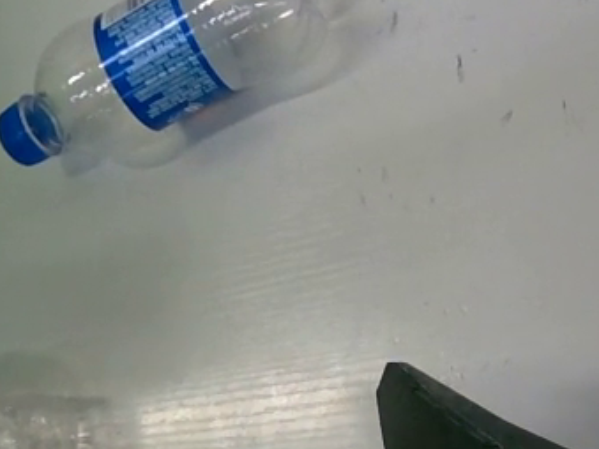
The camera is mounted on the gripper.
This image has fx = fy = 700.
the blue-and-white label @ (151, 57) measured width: 0.040 meters
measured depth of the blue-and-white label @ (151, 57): 0.283 meters
